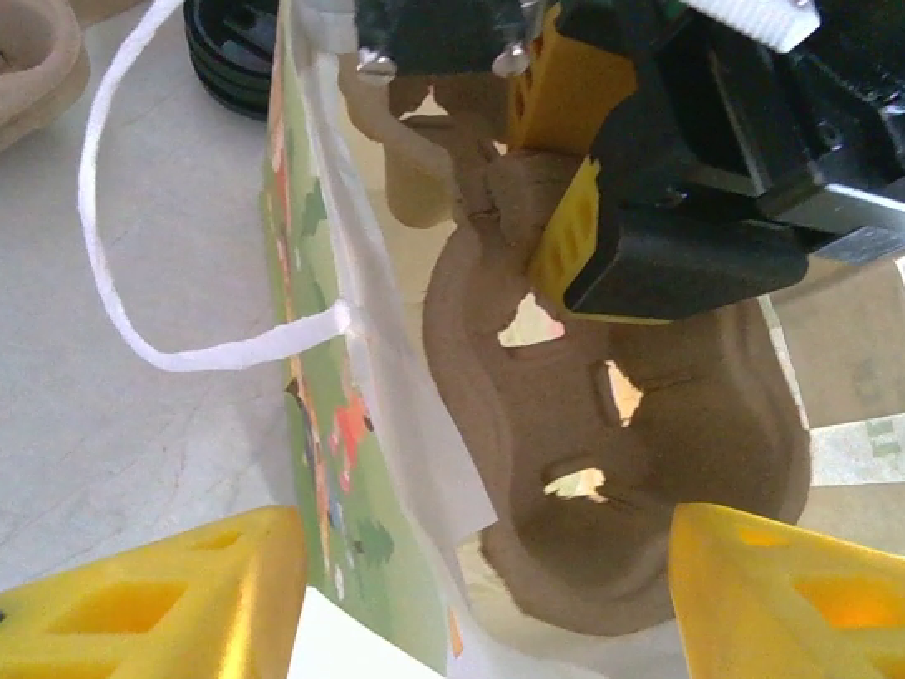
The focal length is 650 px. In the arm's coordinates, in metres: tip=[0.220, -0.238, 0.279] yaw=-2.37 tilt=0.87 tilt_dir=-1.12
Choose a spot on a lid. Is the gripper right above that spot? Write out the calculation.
Lid: pixel (233, 34)
Where the gripper would land: (302, 541)
Gap right in the image ~ -0.064 m
Gap up in the image ~ 0.260 m
Image right, in the arm's axes = (cos(yaw), sin(yaw)) = (cos(-2.37), sin(-2.37)) = (-0.717, -0.697)
Image up, in the arm's axes = (-sin(yaw), cos(yaw)) = (0.697, -0.717)
Move = gap right * image right + gap up * image up = -0.064 * (-0.717, -0.697) + 0.260 * (0.697, -0.717) = (0.227, -0.142) m
Target = tip + move = (0.220, -0.238) + (0.227, -0.142) = (0.447, -0.380) m
Distance to move = sqrt(0.227**2 + (-0.142)**2) = 0.268 m
Lined up (within 0.02 m)? 0.268 >= 0.02, so no
